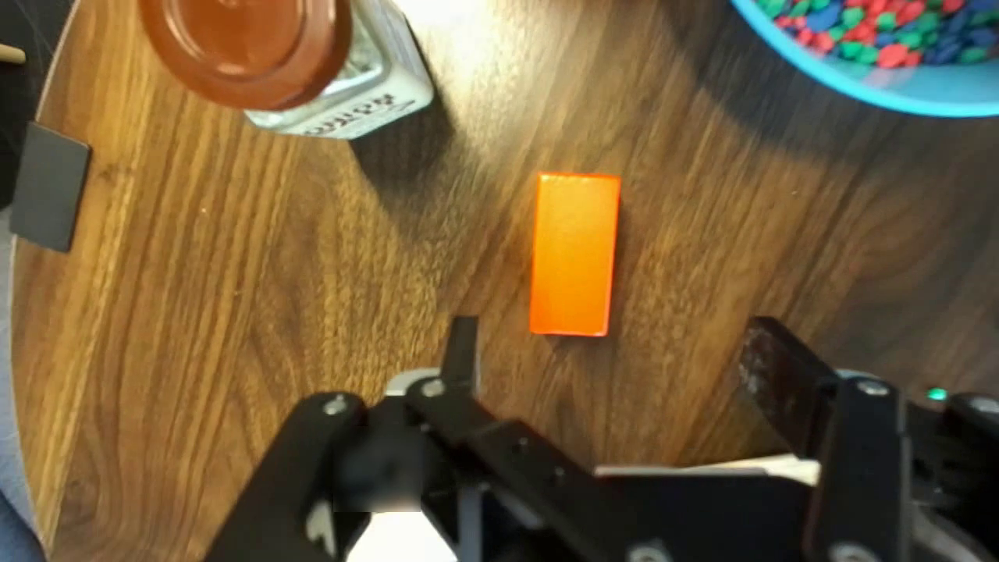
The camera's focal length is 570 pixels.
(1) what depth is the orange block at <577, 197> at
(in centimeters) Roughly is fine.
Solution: 21 centimeters
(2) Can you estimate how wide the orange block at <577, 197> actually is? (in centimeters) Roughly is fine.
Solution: 3 centimeters
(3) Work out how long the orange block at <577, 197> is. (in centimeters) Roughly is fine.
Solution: 6 centimeters
